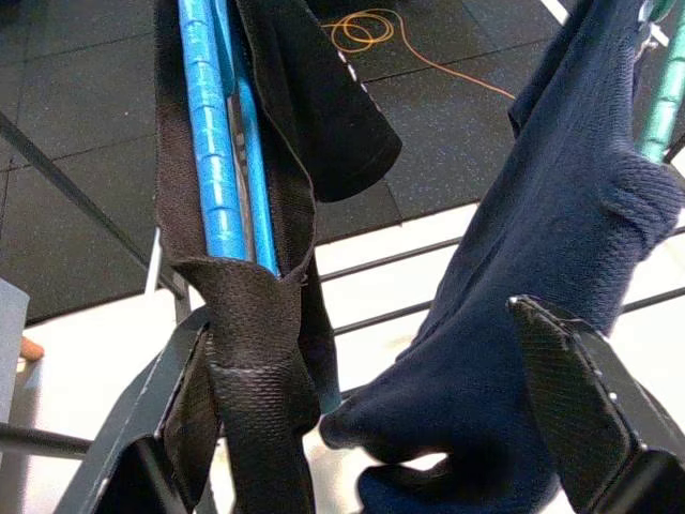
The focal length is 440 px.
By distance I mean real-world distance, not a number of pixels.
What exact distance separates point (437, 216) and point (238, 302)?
3.076 feet

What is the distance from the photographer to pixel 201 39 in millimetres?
115

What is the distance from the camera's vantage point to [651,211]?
0.319ft

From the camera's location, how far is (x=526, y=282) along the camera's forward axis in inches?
4.42

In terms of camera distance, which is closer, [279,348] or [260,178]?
[279,348]

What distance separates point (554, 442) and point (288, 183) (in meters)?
0.10

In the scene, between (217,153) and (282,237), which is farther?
(282,237)

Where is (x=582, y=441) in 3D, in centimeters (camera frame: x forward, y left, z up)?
(7.8, -4.2, -3.3)

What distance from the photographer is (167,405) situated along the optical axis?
0.07m

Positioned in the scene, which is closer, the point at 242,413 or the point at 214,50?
the point at 242,413

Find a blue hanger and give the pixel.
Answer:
[209,140]

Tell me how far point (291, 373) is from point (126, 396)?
3.0 centimetres

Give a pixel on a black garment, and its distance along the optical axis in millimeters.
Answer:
(258, 354), 83 millimeters

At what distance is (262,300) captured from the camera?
0.279ft

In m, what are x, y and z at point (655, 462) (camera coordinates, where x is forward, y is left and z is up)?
(0.066, -0.047, -0.031)

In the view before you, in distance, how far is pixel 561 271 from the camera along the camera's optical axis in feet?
0.37

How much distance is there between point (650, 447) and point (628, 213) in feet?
0.18

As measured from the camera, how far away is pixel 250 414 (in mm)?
83

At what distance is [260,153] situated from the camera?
0.14 meters
